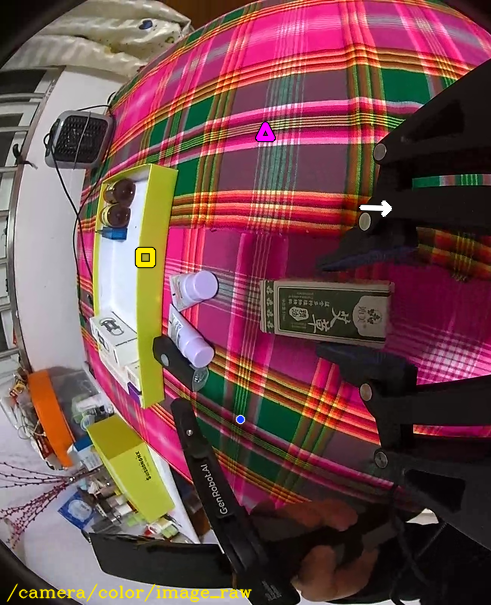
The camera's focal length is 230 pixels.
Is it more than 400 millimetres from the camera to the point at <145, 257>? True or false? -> false
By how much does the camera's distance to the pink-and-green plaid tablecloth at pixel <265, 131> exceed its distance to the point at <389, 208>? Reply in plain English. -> In this image, the pink-and-green plaid tablecloth at pixel <265, 131> is behind the point at <389, 208> by roughly 85 millimetres.
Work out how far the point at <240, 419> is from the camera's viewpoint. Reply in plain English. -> The z-distance from the camera to the point at <240, 419> is 205 millimetres.
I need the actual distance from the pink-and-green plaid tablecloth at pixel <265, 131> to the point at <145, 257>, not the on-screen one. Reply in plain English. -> The pink-and-green plaid tablecloth at pixel <265, 131> and the point at <145, 257> sit about 155 millimetres from each other.
